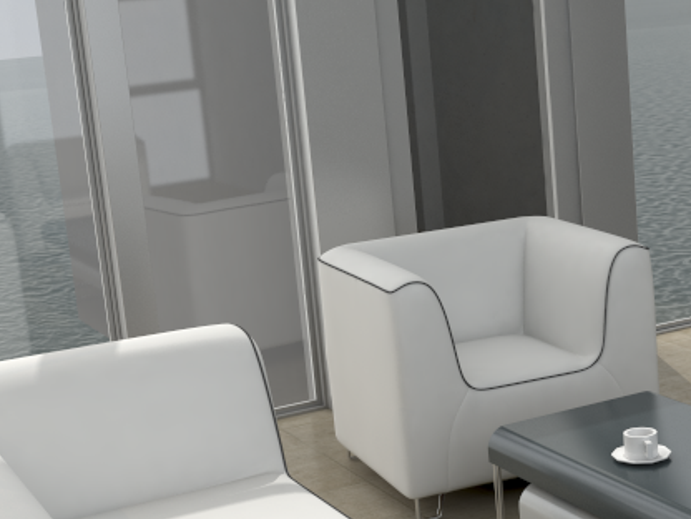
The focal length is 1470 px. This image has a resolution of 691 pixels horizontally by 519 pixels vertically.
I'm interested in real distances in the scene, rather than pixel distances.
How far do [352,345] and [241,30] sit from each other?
1.33m

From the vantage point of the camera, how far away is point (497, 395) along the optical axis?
4136 millimetres

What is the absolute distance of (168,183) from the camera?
16.6 feet

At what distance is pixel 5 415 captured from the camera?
3.34m

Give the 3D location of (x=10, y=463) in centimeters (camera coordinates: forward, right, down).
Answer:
(332, -75, 46)

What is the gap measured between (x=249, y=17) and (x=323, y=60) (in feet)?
0.96

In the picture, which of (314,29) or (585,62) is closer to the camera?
(314,29)

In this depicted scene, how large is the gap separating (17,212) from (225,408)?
1.63 m

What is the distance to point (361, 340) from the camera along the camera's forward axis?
4278 mm

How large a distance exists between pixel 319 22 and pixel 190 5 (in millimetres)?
445

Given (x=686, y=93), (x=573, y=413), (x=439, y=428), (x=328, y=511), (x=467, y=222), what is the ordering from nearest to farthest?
(x=328, y=511)
(x=573, y=413)
(x=439, y=428)
(x=467, y=222)
(x=686, y=93)

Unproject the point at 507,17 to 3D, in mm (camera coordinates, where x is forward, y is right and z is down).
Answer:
(5435, 597, -889)

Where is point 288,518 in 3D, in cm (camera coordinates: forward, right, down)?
(320, -12, 56)

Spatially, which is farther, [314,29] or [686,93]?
[686,93]

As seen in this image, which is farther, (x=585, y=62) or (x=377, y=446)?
(x=585, y=62)

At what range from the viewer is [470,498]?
4.31 meters

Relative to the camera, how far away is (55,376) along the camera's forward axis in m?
3.41

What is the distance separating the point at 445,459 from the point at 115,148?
1.58m

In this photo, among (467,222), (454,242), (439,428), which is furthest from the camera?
(467,222)

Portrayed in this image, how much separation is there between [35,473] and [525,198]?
2.71 m

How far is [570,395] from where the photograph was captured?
4.21m

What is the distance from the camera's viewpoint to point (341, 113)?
5.17 m

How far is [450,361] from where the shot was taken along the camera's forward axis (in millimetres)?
4066
